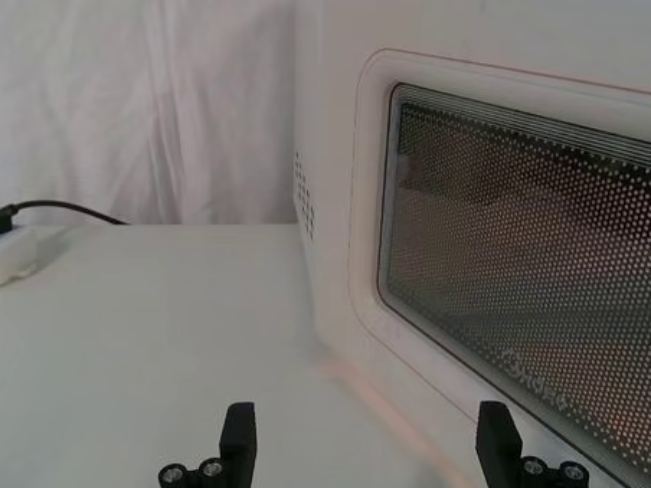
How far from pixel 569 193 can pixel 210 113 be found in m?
0.516

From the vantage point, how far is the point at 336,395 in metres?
0.369

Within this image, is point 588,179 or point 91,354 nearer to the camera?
point 588,179

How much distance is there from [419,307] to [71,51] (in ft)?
1.679

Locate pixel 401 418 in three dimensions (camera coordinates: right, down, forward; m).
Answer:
(0.046, 0.105, 0.347)

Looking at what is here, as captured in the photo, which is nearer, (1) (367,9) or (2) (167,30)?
(1) (367,9)

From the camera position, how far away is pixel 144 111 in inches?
25.27

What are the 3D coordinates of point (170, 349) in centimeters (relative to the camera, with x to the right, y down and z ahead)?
(-11.1, 7.5, 41.4)

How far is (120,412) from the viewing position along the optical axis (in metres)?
0.351

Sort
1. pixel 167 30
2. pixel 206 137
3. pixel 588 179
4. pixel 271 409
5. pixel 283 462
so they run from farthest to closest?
1. pixel 206 137
2. pixel 167 30
3. pixel 271 409
4. pixel 283 462
5. pixel 588 179

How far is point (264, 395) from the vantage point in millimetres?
368

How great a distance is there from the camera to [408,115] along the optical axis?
27.8cm

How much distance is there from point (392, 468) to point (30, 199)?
1.797ft

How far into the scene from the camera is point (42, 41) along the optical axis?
1.974 feet

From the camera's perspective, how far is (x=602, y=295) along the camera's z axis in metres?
0.198

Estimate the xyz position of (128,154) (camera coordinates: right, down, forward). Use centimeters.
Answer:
(-22.7, -10.4, 65.9)

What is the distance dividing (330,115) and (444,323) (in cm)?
13.7

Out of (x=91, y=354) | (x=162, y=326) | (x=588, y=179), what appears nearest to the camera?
(x=588, y=179)

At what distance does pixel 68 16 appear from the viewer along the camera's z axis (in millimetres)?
596

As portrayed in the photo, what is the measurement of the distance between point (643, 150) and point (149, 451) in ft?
0.938

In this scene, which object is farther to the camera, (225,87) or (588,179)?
(225,87)

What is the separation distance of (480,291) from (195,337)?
0.246 m

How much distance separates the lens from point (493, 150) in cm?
23.3
